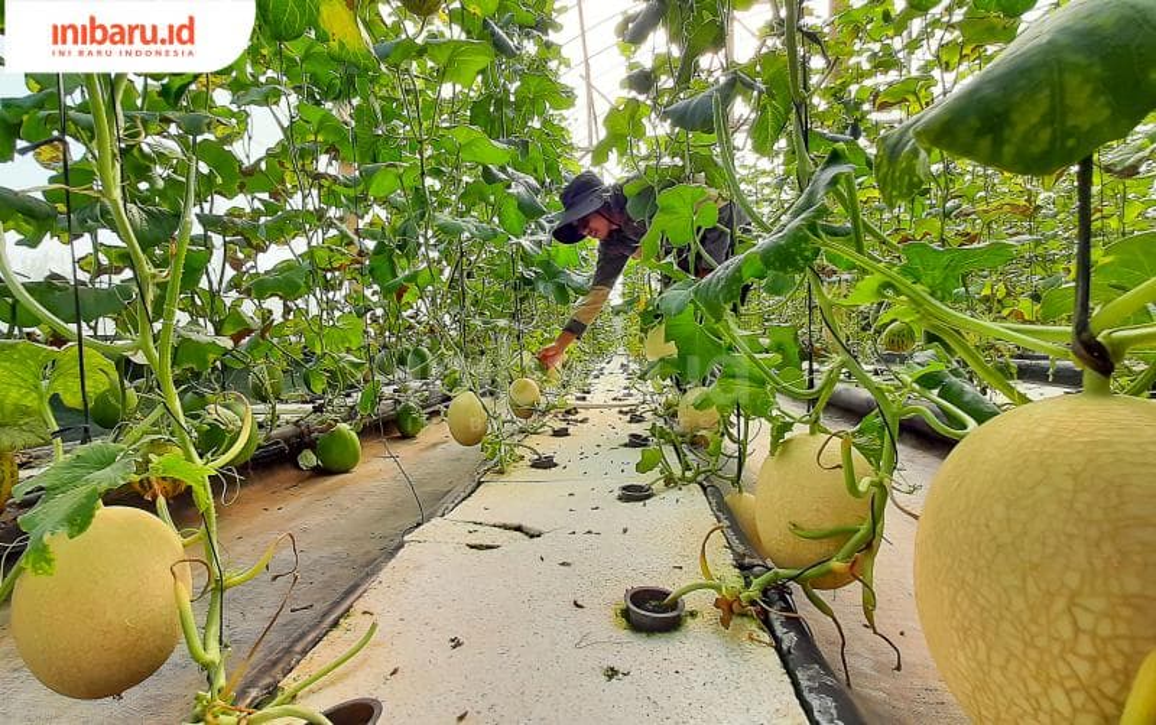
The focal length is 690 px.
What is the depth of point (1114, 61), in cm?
32.4
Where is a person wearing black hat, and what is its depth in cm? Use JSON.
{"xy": [620, 247], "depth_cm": 232.7}
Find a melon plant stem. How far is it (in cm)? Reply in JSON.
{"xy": [164, 348], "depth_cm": 64.2}
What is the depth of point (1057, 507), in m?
0.377
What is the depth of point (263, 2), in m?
0.818
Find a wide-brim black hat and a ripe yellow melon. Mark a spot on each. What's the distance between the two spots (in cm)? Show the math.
Wide-brim black hat: at (578, 205), depth ≈ 208.4 cm
Ripe yellow melon: at (101, 605), depth ≈ 59.6 cm
Difference in the image plane ≈ 79.4 cm
Depth difference = 208.4 - 59.6 = 148.8 cm
Distance = √(difference in the image plane² + depth difference²) = √(79.4² + 148.8²) = 168.7 cm
